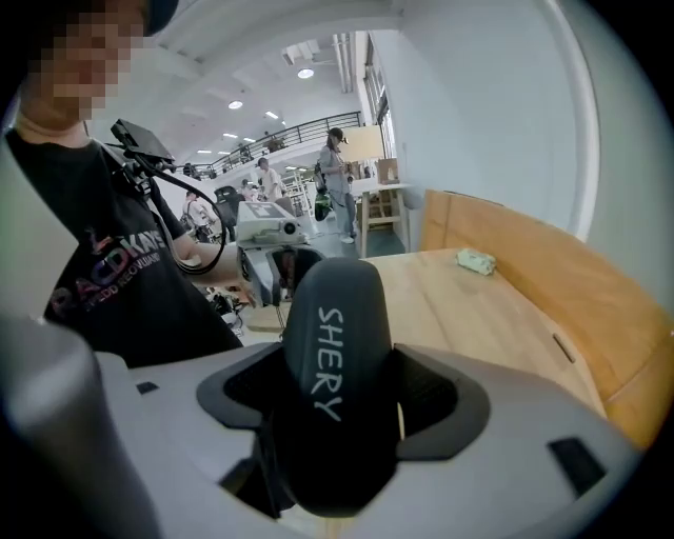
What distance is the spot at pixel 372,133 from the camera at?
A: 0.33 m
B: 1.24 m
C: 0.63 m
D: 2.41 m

D

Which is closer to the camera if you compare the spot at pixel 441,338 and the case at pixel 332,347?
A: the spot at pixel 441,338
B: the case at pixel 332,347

B

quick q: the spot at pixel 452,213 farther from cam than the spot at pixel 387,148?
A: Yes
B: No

B

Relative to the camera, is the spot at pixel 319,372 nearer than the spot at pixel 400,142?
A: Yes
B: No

A

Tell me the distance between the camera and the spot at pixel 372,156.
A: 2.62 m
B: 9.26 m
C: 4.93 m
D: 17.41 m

A

